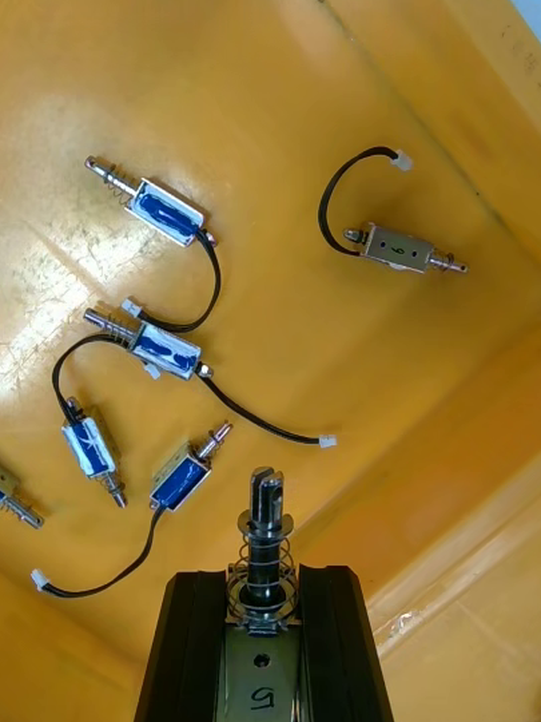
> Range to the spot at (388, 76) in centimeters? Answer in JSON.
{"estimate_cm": 21.5}
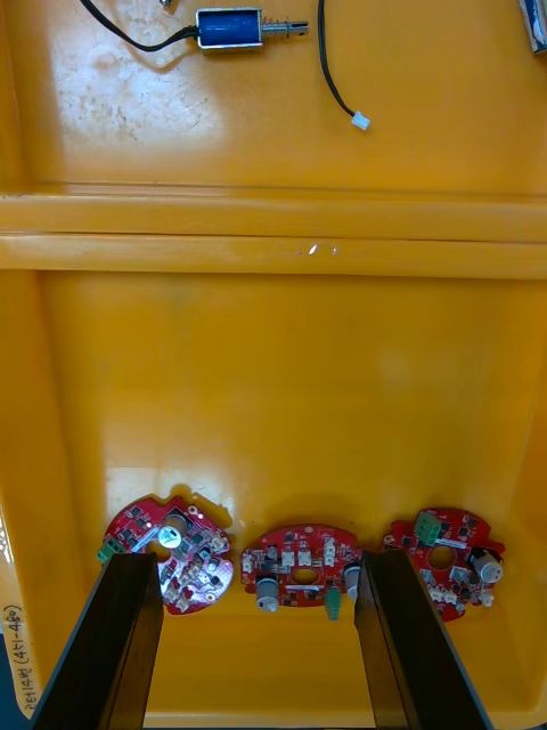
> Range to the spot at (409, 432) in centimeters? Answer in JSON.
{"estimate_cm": 28.7}
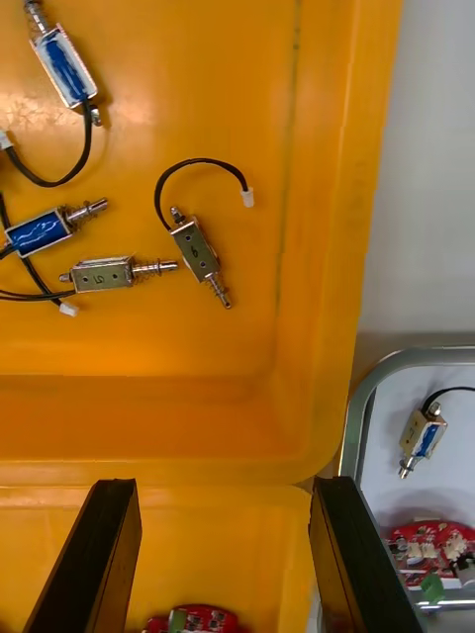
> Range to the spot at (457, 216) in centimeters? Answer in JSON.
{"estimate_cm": 21.0}
